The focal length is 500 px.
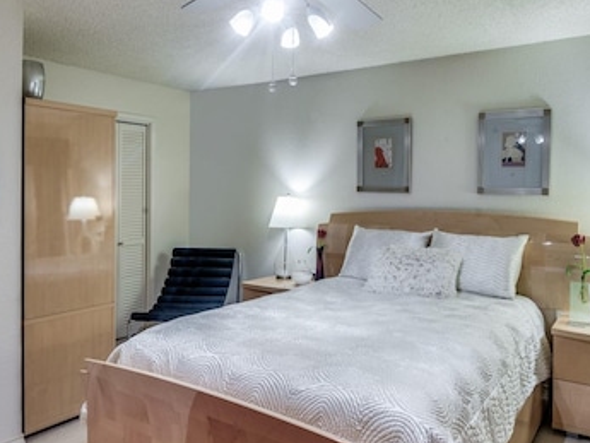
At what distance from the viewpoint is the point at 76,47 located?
3.74 m

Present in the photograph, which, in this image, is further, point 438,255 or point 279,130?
point 279,130

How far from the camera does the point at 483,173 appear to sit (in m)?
3.41

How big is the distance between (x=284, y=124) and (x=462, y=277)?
2215mm

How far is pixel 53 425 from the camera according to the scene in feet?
10.5

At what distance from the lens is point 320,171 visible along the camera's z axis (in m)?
4.31

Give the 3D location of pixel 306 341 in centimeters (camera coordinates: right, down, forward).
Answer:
(6, 49, 208)

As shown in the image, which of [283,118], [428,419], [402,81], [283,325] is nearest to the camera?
[428,419]

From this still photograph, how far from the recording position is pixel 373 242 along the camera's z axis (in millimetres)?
3531

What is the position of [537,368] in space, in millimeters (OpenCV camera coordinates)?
(1334, 805, 2608)

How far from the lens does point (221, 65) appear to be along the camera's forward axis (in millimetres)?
4180

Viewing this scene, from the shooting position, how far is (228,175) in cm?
497

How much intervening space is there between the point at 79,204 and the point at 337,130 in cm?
201

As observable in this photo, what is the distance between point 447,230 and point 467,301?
80cm

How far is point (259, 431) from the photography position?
1639 millimetres

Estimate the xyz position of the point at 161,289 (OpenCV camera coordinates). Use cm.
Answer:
(-124, 65, 496)

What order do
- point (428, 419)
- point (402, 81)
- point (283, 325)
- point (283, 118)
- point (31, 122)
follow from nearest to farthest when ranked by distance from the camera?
point (428, 419), point (283, 325), point (31, 122), point (402, 81), point (283, 118)

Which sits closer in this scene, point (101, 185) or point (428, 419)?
point (428, 419)

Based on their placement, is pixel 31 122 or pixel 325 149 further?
pixel 325 149

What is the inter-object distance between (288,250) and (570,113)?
255 cm

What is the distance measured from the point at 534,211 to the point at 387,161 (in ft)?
3.85

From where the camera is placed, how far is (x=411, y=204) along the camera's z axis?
379cm

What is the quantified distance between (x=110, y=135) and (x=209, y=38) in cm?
93
